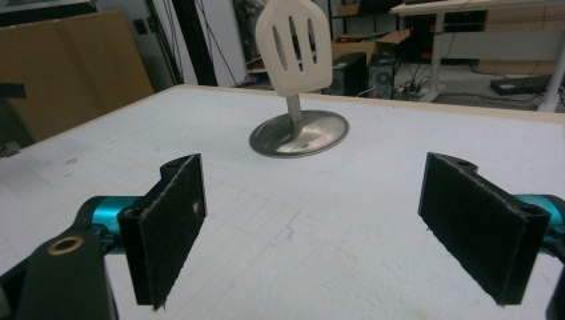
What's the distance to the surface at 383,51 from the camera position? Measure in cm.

247.3 cm

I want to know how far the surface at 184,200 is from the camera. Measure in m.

0.085 m

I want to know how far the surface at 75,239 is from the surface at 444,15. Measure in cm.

205.7 cm

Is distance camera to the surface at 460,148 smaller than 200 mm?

no

